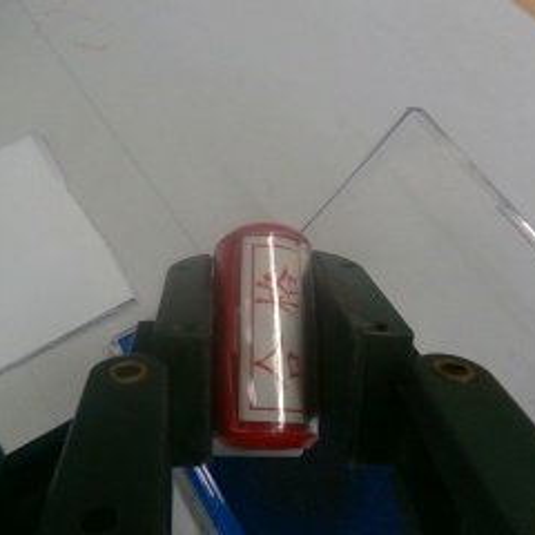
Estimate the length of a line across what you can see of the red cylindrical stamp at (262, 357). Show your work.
Real size ≈ 4.2 cm
Edges: (258, 224), (266, 448)
Apparent size = √((266 − 258)² + (448 − 224)²) = 224 px
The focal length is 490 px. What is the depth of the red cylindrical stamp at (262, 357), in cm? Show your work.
Distance from the camera = focal length × real size ÷ apparent size = 490 × 4.2 ÷ 224 = 9.2 cm
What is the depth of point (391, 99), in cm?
28.9
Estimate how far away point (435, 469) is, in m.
0.063
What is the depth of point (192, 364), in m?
0.076
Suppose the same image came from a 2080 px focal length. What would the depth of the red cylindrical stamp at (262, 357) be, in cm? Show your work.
Distance from the camera = focal length × real size ÷ apparent size = 2080 × 4.2 ÷ 224 = 39.0 cm
